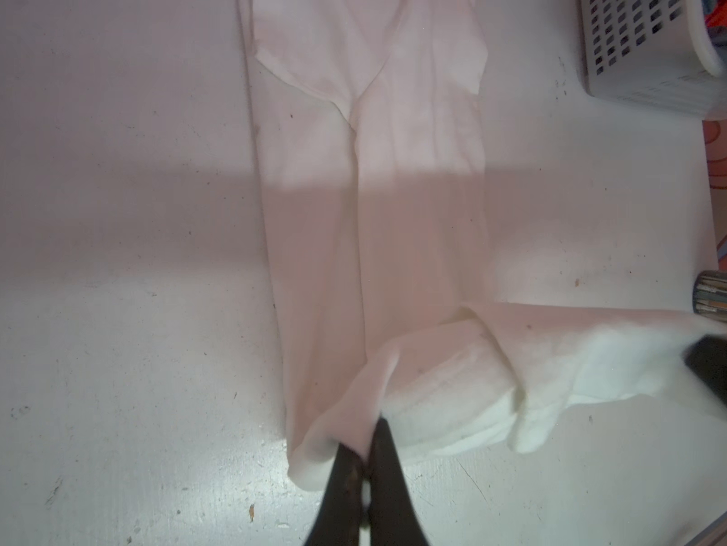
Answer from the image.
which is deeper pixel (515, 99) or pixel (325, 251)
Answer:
Pixel (515, 99), by depth.
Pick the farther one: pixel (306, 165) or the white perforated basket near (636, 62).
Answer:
Looks like the white perforated basket near (636, 62).
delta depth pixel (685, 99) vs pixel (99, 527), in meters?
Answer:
0.18 m farther.
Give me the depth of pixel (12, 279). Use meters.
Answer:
0.16 m.
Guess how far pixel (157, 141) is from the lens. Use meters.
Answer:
Estimated at 0.18 m.
